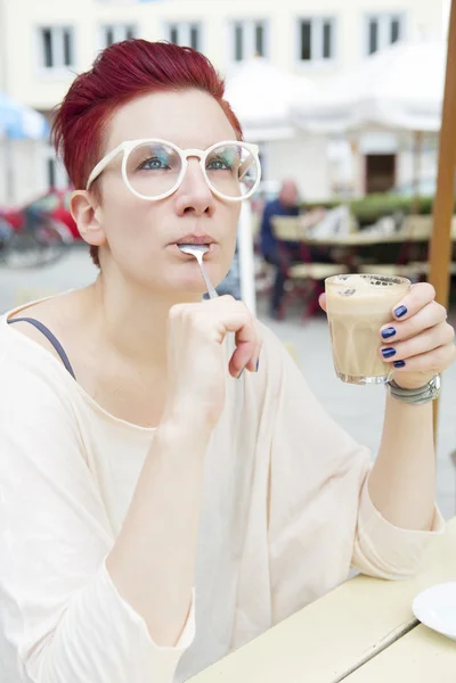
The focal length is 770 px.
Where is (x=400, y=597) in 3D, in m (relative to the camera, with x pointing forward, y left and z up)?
(1.35, -0.30, -0.45)

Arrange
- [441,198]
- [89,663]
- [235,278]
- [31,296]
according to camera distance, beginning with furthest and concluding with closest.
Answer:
[235,278] → [31,296] → [441,198] → [89,663]

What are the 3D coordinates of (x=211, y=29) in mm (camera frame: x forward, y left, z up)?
(23984, 517, 9791)

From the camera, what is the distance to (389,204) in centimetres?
1148

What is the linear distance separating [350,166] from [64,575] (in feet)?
84.0

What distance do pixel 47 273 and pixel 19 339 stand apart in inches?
498

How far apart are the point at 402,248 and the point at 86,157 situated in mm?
8894

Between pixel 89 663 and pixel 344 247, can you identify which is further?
pixel 344 247

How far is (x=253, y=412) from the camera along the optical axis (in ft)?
5.27

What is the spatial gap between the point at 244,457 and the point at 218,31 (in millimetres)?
24405

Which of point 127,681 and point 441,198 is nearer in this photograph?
point 127,681

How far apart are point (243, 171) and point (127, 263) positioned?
28 centimetres

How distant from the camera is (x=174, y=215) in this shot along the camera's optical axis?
4.01 ft

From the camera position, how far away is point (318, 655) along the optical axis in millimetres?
1158

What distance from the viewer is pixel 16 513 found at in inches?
42.9

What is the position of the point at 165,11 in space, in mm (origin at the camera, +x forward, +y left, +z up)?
(24078, 1952, 10367)

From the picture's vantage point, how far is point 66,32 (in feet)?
81.5

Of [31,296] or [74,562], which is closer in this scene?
[74,562]

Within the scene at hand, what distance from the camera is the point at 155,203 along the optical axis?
1.22 metres

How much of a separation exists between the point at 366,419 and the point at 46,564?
14.4 feet

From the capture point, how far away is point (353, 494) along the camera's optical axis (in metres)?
1.50

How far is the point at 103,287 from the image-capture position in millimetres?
1443

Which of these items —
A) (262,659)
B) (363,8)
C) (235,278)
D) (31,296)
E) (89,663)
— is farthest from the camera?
(363,8)
